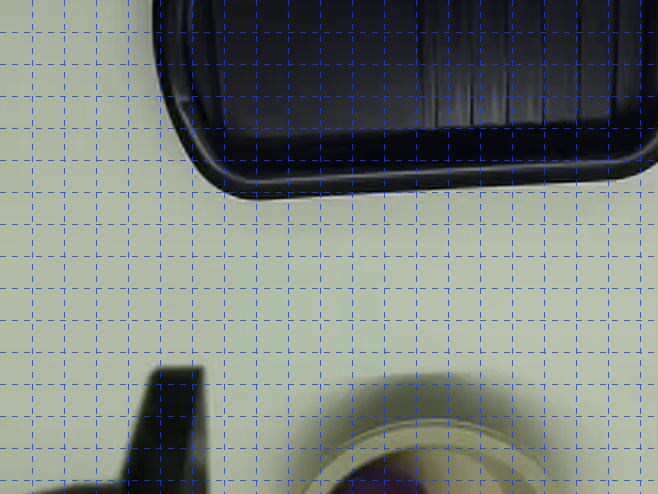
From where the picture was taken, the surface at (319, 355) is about 0.656 m away.
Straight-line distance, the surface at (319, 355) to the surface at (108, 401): 0.121 m.
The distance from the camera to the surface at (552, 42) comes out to 0.589 m.
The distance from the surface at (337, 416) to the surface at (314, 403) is 0.015 m.
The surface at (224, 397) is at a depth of 0.667 m.
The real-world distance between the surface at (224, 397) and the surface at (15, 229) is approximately 0.145 m.
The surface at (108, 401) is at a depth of 0.671 m.
